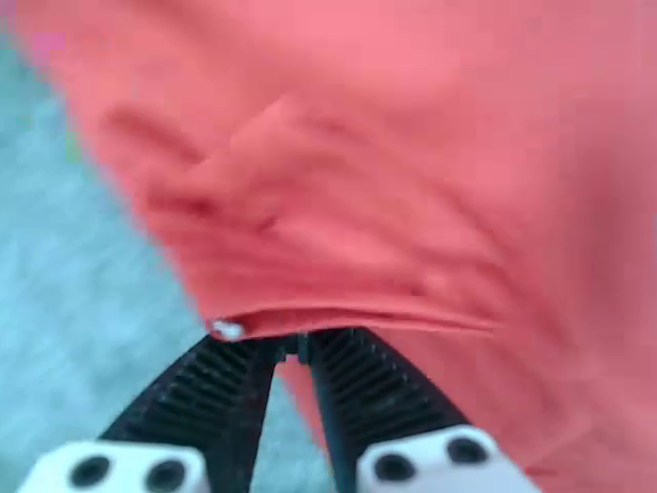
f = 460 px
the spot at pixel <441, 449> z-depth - 3.1 in
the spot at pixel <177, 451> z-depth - 3.0 in
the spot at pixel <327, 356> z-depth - 4.2 in
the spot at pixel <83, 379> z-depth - 7.1 in
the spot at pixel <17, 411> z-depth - 7.6 in
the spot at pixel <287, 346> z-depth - 4.7 in
